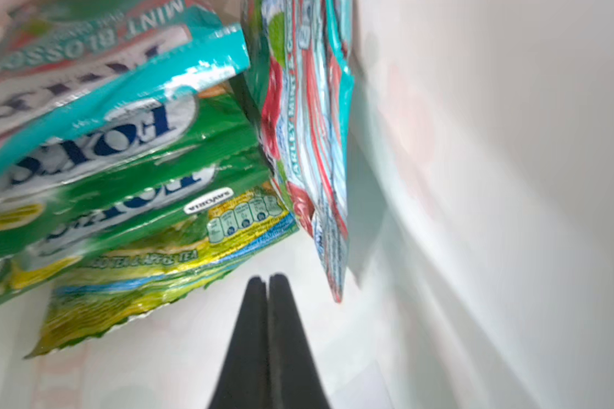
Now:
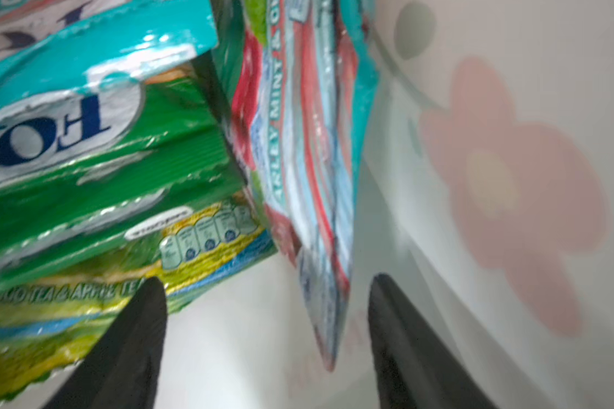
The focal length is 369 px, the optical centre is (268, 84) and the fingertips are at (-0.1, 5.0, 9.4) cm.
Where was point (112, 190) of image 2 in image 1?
[179, 168]
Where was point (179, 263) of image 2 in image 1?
[222, 237]
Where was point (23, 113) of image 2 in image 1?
[121, 117]
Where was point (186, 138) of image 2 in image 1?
[227, 132]
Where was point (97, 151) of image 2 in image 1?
[167, 143]
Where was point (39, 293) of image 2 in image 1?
[117, 261]
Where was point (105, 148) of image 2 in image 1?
[173, 141]
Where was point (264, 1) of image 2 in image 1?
[283, 37]
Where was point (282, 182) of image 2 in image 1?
[297, 159]
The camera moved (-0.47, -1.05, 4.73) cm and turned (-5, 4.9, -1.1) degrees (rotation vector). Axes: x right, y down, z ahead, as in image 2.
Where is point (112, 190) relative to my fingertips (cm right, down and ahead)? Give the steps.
Same point in image 1: (179, 168)
Lens distortion: small
Without the rotation = (179, 168) rotated by (5, -4.9, 1.1) degrees = (145, 134)
Disparity in y = 134 - 190 = -56 px
Pixels from centre = 134 - 84 = 50 px
Depth = (focal length · move down - pixels from centre · move ahead) / disparity = (369 · (-1.05) - 50 · 4.73) / (-56) = (-387.45 - 236.5) / (-56) = -623.95 / (-56) = 11.1 cm
Right of the camera ≈ -4.7 cm
Down from the camera ≈ 3.0 cm
Offset = (right, down, depth) - fingertips = (-4.7, 3.0, 11.1) - (-0.1, 5.0, 9.4) = (-4.6, -2.0, 1.7) cm
Between the fingers? no
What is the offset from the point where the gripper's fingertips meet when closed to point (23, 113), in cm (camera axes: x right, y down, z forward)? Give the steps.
Same point in image 1: (121, 117)
Lens distortion: small
Without the rotation = (121, 117) rotated by (5, -4.9, 1.1) degrees = (83, 82)
Disparity in x = 83 - 23 = 60 px
Pixels from centre = 83 - 268 = -185 px
Depth = (focal length · move right - pixels from centre · move ahead) / disparity = (369 · (-0.47) - (-185) · 4.73) / 60 = (-173.43 - (-875.05)) / 60 = 701.62 / 60 = 11.7 cm
Right of the camera = (x - centre x) · depth / focal length = (23 - 268) · 11.7 / 369 = -7.8 cm
Down from the camera = (y - centre y) · depth / focal length = (113 - 84) · 11.7 / 369 = 0.9 cm
Offset = (right, down, depth) - fingertips = (-7.8, 0.9, 11.7) - (-0.1, 5.0, 9.4) = (-7.7, -4.1, 2.3) cm
Between the fingers? no
